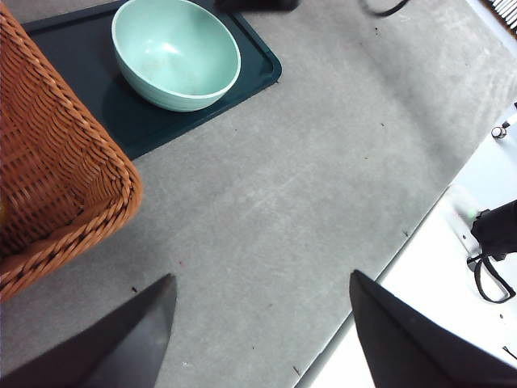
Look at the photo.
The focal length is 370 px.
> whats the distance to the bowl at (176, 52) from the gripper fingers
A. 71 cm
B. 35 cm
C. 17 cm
B.
